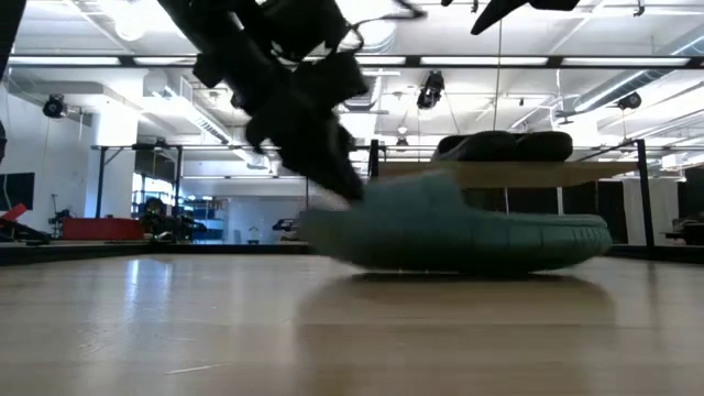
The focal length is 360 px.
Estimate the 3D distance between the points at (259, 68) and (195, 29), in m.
0.08
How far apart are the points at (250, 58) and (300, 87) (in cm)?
10.9
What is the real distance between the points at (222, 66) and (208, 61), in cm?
1.7
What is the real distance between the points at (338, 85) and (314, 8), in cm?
8.7
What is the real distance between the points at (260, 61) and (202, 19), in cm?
7.3
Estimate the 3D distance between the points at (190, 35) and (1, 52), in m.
0.23
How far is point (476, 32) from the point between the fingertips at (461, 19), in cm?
2.3
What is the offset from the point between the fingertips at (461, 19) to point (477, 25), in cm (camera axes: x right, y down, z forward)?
2.1, 0.2, 1.0
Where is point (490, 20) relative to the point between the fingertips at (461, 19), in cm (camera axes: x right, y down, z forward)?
2.9, 0.2, -0.2
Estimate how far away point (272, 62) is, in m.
0.34
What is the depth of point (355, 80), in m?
0.34
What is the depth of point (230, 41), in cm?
34.3
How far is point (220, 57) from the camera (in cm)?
34.8
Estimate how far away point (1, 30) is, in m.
0.39
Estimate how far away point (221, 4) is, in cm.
33.7
